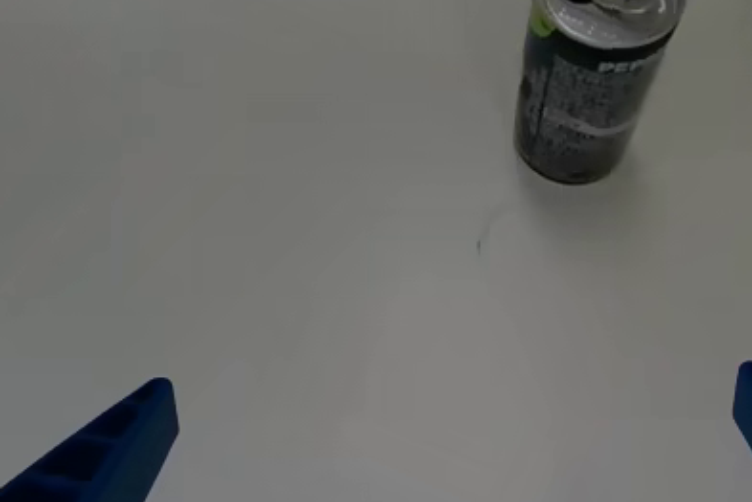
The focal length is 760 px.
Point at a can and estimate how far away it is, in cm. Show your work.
Location: (597, 23)
Opposite edges: (529, 31), (649, 82)
Size in pixels = √((649 − 529)² + (82 − 31)²) = 130 px
Real size ≈ 4.7 cm
Depth = focal length × real size / size in pixels = 760 × 4.7 / 130 = 27.5 cm
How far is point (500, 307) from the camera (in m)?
0.304
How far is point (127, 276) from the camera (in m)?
0.301
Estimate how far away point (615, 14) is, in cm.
25.3
